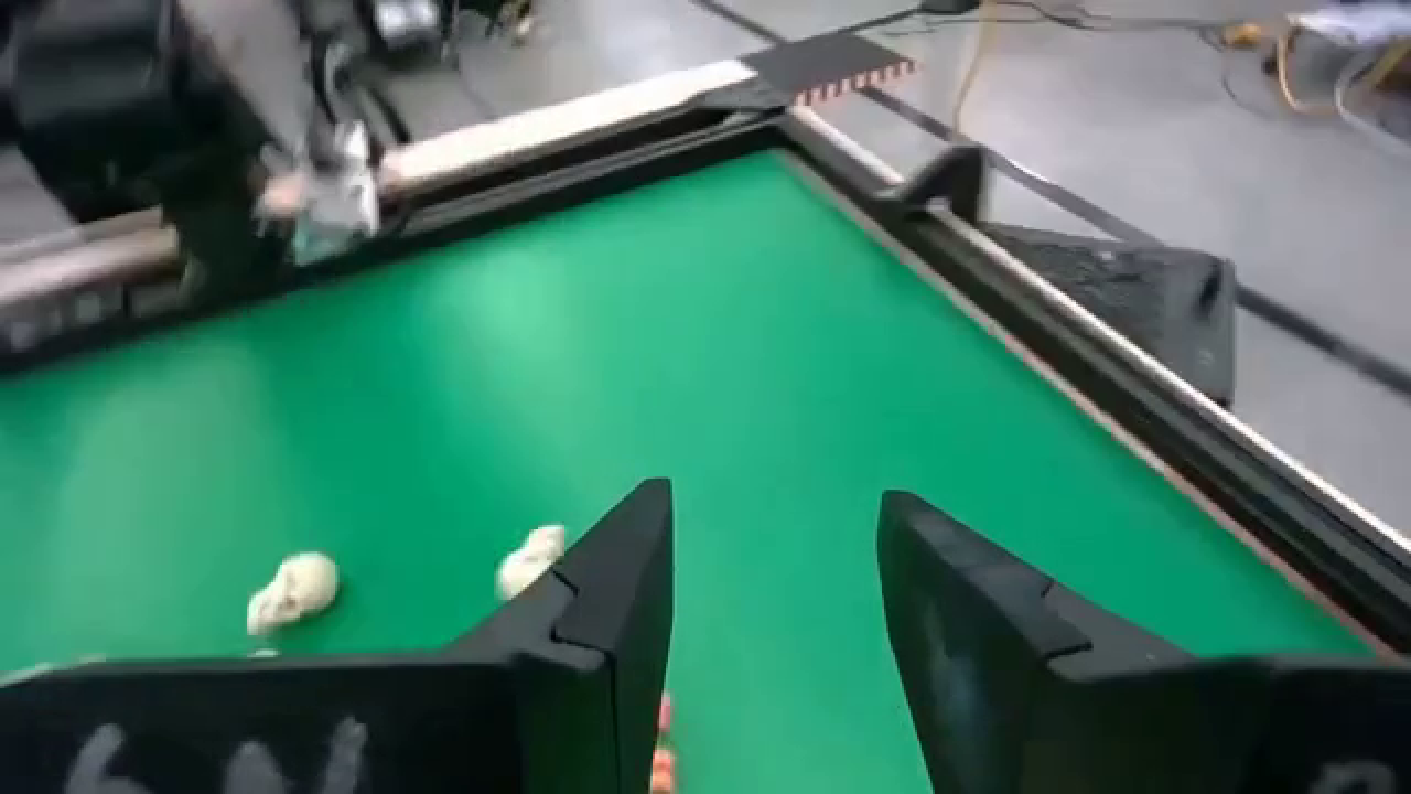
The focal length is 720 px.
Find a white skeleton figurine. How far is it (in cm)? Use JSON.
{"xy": [296, 596], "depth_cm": 26.8}
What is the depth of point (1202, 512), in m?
0.280
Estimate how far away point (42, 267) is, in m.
0.469
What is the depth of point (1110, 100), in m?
2.337
